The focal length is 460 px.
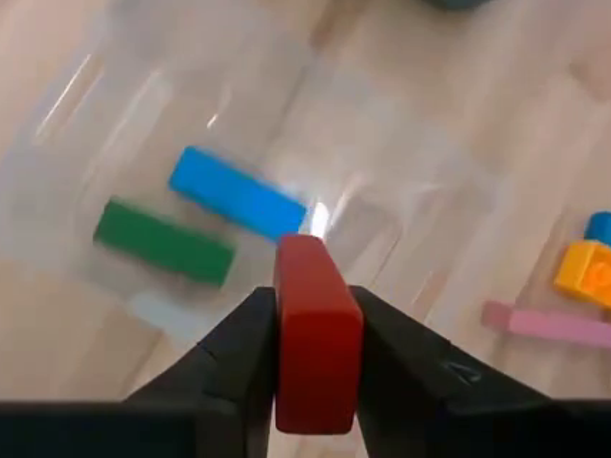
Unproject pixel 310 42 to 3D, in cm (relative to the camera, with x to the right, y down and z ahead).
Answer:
(0.3, -11.4, 28.2)

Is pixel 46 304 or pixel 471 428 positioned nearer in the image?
pixel 471 428

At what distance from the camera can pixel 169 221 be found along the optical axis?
264 mm

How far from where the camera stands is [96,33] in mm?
257

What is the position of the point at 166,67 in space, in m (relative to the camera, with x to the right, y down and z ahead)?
(-0.082, -0.095, 0.265)

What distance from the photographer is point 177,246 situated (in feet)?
0.81

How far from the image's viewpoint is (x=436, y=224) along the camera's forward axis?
298mm

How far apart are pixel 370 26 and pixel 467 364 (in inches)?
10.36

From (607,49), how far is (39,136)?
0.36m

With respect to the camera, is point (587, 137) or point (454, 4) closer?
point (454, 4)

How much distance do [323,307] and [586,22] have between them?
333 mm

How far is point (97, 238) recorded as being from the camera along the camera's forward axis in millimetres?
238

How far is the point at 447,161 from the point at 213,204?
15.0cm

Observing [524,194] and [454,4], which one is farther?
[524,194]

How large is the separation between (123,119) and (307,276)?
204mm

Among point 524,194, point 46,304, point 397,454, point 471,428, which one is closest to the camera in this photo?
point 471,428

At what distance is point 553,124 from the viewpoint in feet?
1.03

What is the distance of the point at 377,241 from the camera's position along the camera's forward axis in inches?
11.41

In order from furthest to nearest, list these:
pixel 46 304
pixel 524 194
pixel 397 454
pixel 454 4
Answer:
pixel 524 194 > pixel 454 4 > pixel 46 304 > pixel 397 454

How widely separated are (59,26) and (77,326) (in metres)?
0.17

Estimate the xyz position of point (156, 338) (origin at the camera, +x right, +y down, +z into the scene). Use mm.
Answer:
(-87, 64, 263)

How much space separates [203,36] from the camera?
0.27m

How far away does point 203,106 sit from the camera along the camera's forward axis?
0.27 metres
